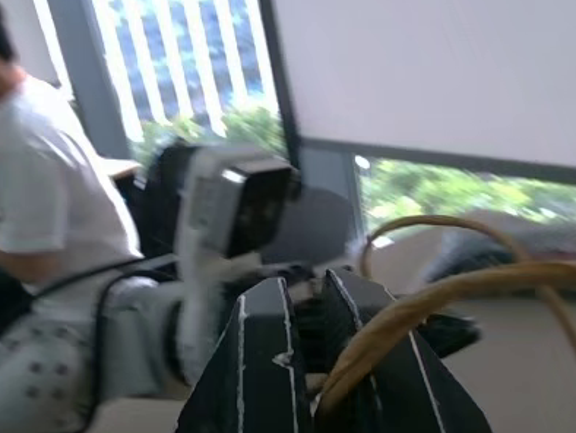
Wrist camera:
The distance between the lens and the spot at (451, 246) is 0.64 m.
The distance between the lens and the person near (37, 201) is 0.94 m.
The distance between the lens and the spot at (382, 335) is 0.07 m.
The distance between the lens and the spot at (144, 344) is 0.31 m.
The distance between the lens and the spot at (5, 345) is 0.31 m.
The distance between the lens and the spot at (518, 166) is 0.90 m.
